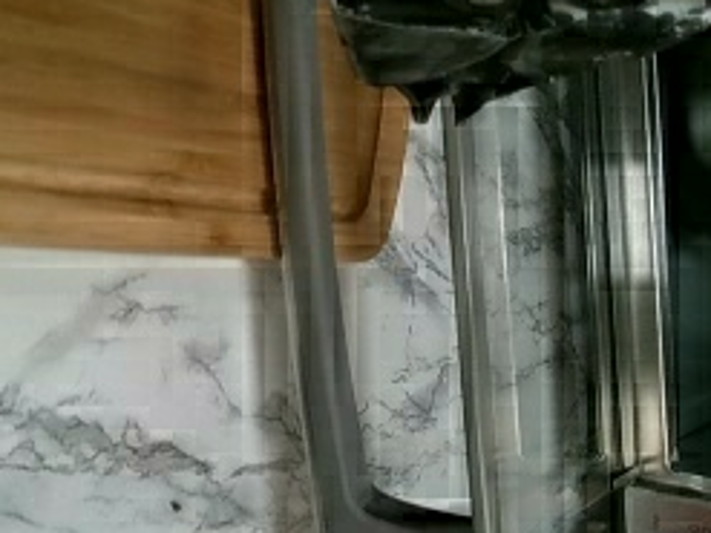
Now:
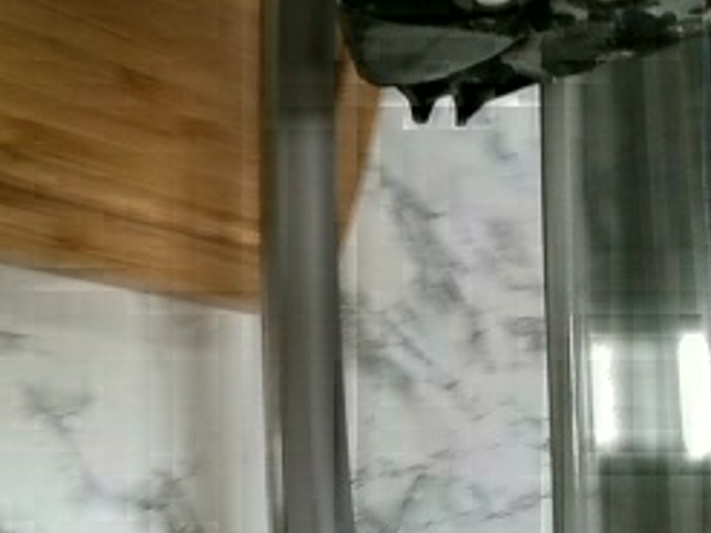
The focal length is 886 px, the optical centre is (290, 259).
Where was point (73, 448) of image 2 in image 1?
[220, 384]
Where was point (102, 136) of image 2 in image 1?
[232, 151]
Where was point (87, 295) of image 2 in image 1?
[216, 269]
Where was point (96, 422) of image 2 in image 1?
[232, 364]
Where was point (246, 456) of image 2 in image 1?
hidden
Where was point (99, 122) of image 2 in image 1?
[229, 140]
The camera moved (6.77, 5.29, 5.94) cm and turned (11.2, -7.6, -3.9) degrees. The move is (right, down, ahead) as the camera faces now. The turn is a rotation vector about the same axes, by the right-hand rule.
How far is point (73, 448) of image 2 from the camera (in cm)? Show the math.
Same point in image 1: (220, 384)
Lens distortion: small
With the camera's turn undone = (220, 384) rotated by (-11.2, 7.6, 3.9) degrees = (323, 566)
Parallax in x = 323 - 73 = 250 px
Pixels from centre = 323 - 290 = 33 px
Depth = (focal length * move right - pixels from centre * move ahead) / parallax = (886 * 6.77 - 33 * 5.94) / 250 = (5998.22 - 196.02) / 250 = 5802.2 / 250 = 23.2 cm
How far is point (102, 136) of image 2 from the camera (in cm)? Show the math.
Same point in image 1: (232, 151)
Lens distortion: small
With the camera's turn undone = (232, 151) rotated by (-11.2, 7.6, 3.9) degrees = (352, 325)
Parallax in x = 352 - 102 = 250 px
Pixels from centre = 352 - 290 = 62 px
Depth = (focal length * move right - pixels from centre * move ahead) / parallax = (886 * 6.77 - 62 * 5.94) / 250 = (5998.22 - 368.28) / 250 = 5629.94 / 250 = 22.5 cm
